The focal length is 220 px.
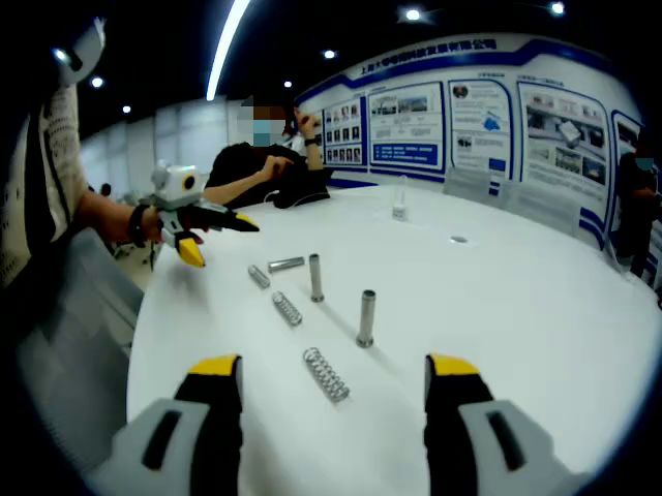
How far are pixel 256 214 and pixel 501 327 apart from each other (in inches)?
26.76

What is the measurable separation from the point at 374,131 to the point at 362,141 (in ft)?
0.94

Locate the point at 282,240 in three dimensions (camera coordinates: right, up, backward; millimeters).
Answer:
(-106, 31, -439)

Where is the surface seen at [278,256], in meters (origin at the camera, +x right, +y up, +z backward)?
(-0.097, -0.003, -0.369)

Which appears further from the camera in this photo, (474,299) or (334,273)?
(334,273)

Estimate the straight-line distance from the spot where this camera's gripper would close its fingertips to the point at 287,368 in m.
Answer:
0.07

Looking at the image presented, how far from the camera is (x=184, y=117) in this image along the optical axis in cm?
270.9

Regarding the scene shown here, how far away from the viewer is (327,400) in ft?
0.45

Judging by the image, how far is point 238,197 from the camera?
0.76 m

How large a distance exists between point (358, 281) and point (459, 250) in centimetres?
22.7

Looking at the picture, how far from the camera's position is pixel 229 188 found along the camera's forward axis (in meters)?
0.59

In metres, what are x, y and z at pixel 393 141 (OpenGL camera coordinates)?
(0.733, 1.422, -2.375)

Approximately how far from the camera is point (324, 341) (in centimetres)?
19.6

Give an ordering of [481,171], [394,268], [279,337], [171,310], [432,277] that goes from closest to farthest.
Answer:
[279,337], [171,310], [432,277], [394,268], [481,171]

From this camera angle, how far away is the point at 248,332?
0.20m

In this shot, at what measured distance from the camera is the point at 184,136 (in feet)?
9.39

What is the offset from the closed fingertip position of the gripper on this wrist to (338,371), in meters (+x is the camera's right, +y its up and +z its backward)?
(-0.001, -0.036, -0.039)

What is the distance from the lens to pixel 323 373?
0.15 meters

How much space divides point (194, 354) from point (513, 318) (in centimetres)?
35.9

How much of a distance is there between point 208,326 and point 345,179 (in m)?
3.47

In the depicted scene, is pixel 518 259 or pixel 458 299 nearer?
pixel 458 299

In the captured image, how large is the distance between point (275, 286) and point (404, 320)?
0.17 m

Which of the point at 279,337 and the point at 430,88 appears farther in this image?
the point at 430,88

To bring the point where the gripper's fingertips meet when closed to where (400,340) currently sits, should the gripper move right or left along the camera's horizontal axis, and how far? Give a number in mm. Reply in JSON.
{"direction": "right", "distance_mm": 60}

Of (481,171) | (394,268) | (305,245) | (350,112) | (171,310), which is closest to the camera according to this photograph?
(171,310)

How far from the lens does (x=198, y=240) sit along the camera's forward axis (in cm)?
26.6

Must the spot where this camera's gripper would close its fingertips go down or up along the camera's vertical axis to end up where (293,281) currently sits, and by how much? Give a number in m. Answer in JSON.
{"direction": "up", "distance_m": 0.025}
